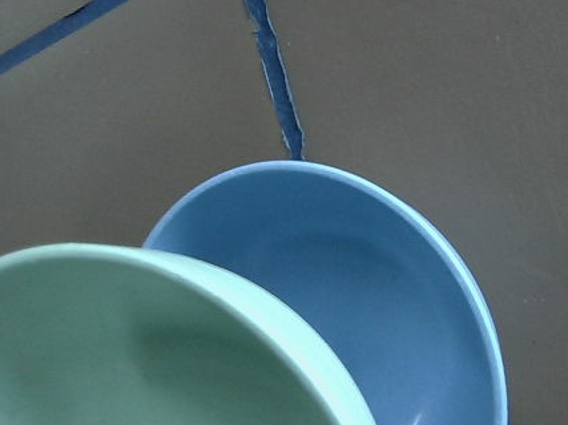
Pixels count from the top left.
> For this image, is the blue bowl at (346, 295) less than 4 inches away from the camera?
nope
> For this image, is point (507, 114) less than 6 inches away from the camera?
nope
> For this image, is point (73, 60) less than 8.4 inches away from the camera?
nope
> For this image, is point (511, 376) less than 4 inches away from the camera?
nope
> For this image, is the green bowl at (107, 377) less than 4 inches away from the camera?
nope
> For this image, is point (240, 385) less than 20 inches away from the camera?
yep
